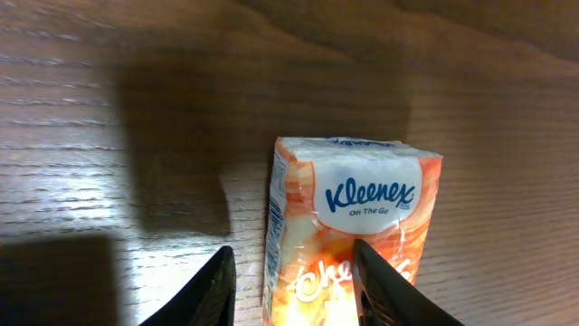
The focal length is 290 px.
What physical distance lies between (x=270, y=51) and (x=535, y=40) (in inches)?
4.78

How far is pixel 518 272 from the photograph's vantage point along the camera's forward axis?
17.8 centimetres

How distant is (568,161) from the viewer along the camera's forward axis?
0.531ft

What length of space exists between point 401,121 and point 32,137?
0.121 meters

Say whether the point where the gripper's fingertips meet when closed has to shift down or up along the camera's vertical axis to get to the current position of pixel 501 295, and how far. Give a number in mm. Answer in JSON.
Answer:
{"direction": "down", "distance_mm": 48}

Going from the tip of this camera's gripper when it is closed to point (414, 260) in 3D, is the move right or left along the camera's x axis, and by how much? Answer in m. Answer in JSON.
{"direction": "right", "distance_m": 0.043}

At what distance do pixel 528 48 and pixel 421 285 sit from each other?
12.2cm

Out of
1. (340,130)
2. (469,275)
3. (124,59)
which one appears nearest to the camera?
(124,59)

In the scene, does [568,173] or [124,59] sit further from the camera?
[568,173]

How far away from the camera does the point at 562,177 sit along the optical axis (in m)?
0.164

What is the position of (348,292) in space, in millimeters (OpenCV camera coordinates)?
(20, 42, 93)

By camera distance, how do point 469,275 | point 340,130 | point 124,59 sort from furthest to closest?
point 469,275, point 340,130, point 124,59

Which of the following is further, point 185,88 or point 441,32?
point 441,32

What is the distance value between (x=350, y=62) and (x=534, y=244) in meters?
0.168

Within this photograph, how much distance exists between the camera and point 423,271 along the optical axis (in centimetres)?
14.8

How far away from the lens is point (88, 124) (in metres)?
0.082

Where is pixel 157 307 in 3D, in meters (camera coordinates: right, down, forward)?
(-0.047, 0.053, 0.105)

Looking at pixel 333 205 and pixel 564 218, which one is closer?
pixel 333 205

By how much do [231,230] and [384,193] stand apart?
0.055m

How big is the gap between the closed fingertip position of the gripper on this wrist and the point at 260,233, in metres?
0.020

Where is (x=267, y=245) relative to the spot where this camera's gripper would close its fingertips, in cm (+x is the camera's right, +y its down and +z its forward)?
(-0.7, -0.5, 1.0)

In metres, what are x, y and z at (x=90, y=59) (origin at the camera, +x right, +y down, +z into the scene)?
(-0.053, -0.027, 0.078)

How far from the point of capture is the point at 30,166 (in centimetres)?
8.0

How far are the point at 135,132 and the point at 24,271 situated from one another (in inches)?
2.10

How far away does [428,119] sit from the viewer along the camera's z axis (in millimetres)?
121

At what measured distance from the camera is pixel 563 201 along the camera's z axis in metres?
0.171

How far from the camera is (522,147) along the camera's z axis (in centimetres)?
14.6
